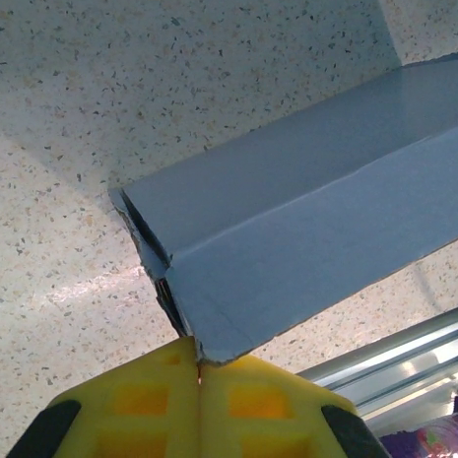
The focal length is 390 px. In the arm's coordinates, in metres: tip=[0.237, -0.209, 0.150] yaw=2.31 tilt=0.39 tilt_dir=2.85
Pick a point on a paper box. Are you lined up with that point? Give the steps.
Paper box: pixel (266, 229)
Spot straight below the gripper: (120, 218)
Offset right in the image ≈ 0.018 m
Offset up in the image ≈ 0.032 m, ignoring height (the point only appears below the landing spot because of the viewpoint)
Image right, in the arm's axes = (cos(yaw), sin(yaw)) = (cos(2.31), sin(2.31)) = (-0.674, 0.739)
Image up, in the arm's axes = (-sin(yaw), cos(yaw)) = (-0.739, -0.674)
Move = offset right × image right + offset up × image up = 0.018 × (-0.674, 0.739) + 0.032 × (-0.739, -0.674) = (-0.036, -0.008) m
Goal = tip + move = (0.237, -0.209) + (-0.036, -0.008) = (0.201, -0.217) m
Distance to move = √((-0.036)² + (-0.008)²) = 0.037 m
Lined up (within 0.02 m)? 0.037 ≥ 0.02, so no
